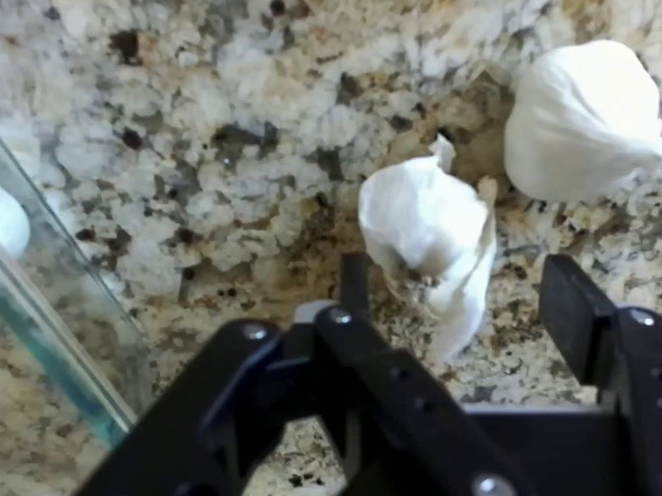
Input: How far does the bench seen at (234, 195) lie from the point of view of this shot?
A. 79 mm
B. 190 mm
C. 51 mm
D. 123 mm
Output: B
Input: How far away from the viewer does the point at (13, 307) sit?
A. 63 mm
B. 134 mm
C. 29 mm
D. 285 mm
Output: B
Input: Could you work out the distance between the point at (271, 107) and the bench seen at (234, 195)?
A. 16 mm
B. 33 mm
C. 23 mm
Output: B
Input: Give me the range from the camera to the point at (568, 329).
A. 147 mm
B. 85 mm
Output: A
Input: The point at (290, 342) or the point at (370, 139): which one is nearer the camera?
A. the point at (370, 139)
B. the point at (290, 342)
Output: B
